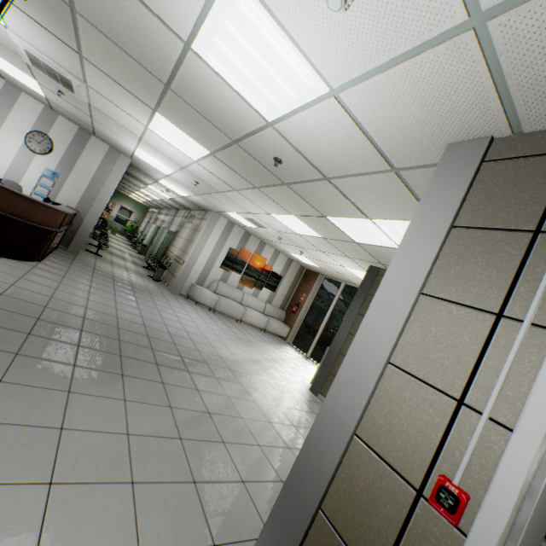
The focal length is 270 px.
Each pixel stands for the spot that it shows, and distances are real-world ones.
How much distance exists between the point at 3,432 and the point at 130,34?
3.55m

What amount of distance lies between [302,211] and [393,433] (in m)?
4.20

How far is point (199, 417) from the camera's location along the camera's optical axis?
3145 millimetres

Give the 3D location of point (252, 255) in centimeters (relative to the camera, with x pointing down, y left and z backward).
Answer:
(-71, 81, -1102)

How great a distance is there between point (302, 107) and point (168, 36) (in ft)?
4.43

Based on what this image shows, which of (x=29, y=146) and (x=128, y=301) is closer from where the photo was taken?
(x=128, y=301)

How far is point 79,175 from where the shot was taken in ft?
25.5

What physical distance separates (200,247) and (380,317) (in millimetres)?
8778

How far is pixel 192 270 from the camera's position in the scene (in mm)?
9961

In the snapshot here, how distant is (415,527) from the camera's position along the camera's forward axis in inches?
52.6

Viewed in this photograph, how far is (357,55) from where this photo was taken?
1775mm

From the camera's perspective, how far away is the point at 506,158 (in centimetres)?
175

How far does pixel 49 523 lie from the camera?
1.49m

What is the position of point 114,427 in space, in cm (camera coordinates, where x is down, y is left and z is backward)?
(135, 138, -238)

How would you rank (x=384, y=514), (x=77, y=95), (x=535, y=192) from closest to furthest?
(x=384, y=514) → (x=535, y=192) → (x=77, y=95)

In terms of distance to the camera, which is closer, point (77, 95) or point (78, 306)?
point (78, 306)

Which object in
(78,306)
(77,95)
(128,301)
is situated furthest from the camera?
(128,301)

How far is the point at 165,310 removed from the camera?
7.01m

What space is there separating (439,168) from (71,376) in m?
3.82

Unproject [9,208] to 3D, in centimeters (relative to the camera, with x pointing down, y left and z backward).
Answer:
(-112, 459, -476)

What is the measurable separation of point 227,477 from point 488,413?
2.19 metres

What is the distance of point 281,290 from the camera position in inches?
480

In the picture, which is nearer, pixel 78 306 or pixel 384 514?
pixel 384 514
